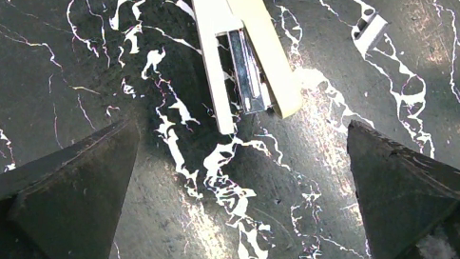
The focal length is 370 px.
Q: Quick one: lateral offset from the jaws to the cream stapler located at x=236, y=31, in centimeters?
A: Left by 0.4 centimetres
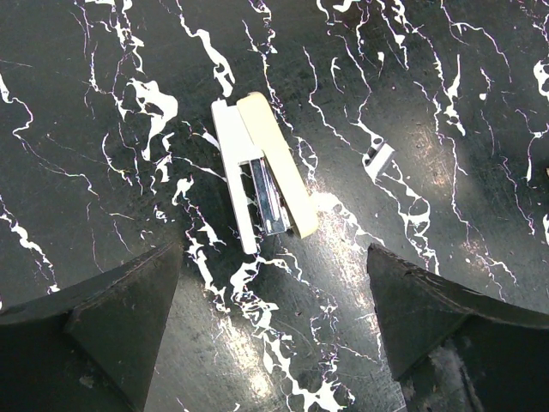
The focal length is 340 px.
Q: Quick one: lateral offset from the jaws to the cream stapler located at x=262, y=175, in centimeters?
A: Left by 0.8 centimetres
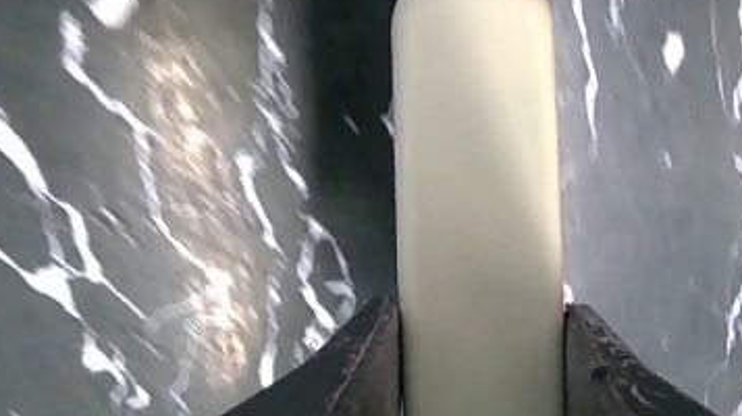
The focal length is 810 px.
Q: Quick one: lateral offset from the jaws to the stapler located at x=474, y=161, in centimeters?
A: Left by 0.1 centimetres
